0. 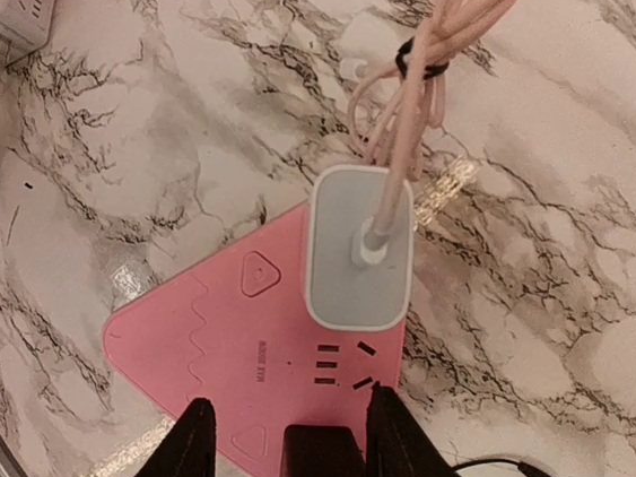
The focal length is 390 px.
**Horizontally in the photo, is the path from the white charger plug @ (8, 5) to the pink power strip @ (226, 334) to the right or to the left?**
right

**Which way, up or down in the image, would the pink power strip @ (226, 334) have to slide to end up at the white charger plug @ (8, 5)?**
up

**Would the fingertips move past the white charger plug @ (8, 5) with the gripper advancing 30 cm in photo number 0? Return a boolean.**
True

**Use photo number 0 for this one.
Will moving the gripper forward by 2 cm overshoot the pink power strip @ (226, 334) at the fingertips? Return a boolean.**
False

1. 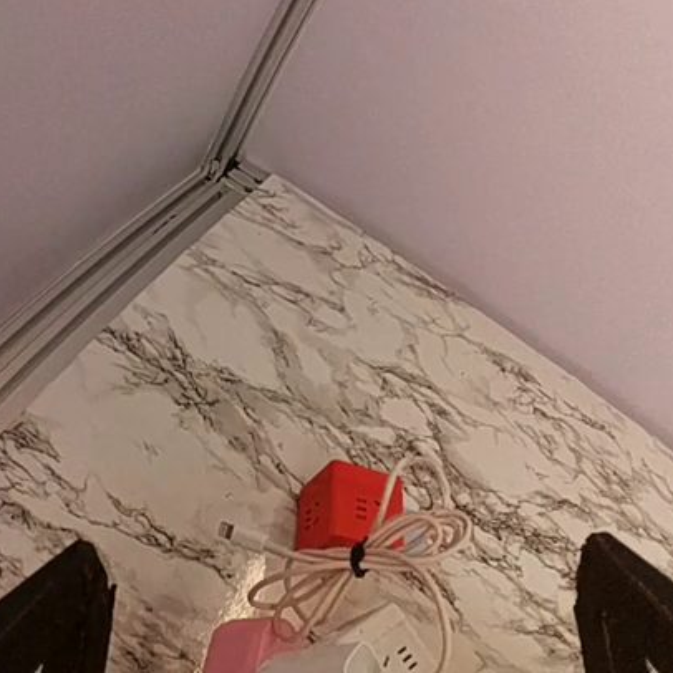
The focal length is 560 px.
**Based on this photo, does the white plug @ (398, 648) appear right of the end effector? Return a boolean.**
True

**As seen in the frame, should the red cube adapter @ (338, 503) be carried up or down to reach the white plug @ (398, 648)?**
down

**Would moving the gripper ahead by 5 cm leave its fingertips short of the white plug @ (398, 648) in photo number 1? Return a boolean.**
True

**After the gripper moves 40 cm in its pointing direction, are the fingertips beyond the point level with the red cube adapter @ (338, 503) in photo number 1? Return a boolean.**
True

